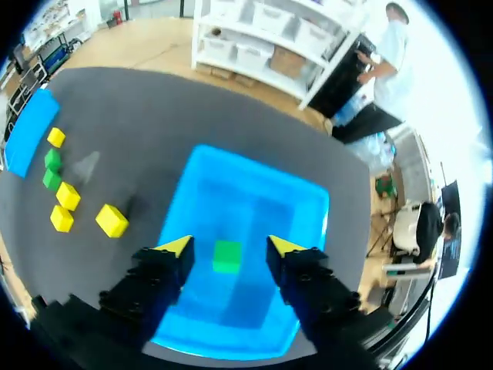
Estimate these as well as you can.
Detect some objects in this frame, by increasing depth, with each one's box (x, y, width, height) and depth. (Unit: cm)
green cube: [213, 240, 28, 34]; 13.6 cm
yellow cube: [96, 204, 33, 33]; 15.8 cm
blue plastic tray: [153, 146, 176, 214]; 22.3 cm
white storage bin: [236, 38, 38, 33]; 101.0 cm
white storage bin: [203, 36, 31, 25]; 103.1 cm
cardboard box: [270, 46, 36, 33]; 108.7 cm
white storage shelf: [197, 51, 110, 48]; 122.0 cm
cardboard box: [196, 63, 17, 12]; 127.9 cm
cardboard box: [212, 68, 21, 12]; 128.7 cm
cardboard box: [235, 75, 21, 12]; 129.5 cm

